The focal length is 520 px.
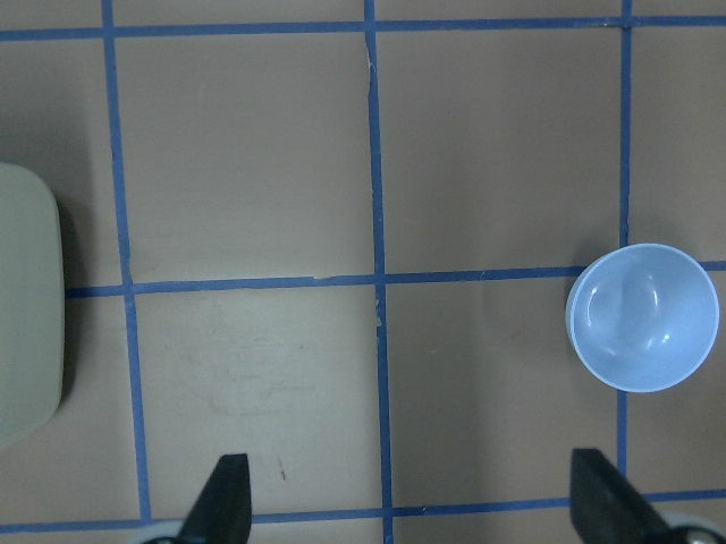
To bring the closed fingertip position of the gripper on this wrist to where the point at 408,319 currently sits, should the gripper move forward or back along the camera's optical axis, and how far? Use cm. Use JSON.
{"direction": "forward", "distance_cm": 35.2}

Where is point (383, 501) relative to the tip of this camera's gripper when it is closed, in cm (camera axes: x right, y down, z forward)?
(0.4, 17.3, 36.5)

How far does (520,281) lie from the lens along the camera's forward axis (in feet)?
1.70

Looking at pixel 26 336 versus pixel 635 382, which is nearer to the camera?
pixel 26 336

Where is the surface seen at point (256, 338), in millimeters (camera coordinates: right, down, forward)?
(-107, 65, 508)

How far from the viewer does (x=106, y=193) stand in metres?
0.49

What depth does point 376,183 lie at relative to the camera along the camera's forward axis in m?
0.50

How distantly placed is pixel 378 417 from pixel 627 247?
279 mm

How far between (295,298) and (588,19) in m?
0.39

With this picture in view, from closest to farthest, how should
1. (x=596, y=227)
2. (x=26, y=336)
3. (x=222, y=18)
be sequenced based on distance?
(x=26, y=336), (x=222, y=18), (x=596, y=227)

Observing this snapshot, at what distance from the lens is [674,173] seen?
20.36 inches

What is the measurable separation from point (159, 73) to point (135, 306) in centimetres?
22.0

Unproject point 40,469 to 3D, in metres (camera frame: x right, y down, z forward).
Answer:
(-0.321, 0.195, 0.511)

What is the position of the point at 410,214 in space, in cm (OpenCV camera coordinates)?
(4.0, -5.4, 50.4)

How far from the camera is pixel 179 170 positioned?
493 mm

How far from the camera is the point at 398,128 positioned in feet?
1.63

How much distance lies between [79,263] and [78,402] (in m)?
0.14

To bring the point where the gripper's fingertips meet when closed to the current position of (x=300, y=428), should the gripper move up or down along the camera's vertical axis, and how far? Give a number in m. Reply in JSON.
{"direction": "down", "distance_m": 0.097}

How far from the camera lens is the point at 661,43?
0.51 metres

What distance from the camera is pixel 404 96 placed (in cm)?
49.5

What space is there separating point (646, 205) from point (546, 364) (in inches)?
7.32

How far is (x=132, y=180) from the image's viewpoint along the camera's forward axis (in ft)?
1.61

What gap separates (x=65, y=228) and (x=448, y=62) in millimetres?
393

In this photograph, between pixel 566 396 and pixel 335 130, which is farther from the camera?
pixel 566 396

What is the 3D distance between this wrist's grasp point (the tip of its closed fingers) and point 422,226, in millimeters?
362

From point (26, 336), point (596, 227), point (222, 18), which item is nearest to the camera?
point (26, 336)

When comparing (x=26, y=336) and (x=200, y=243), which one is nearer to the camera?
(x=26, y=336)
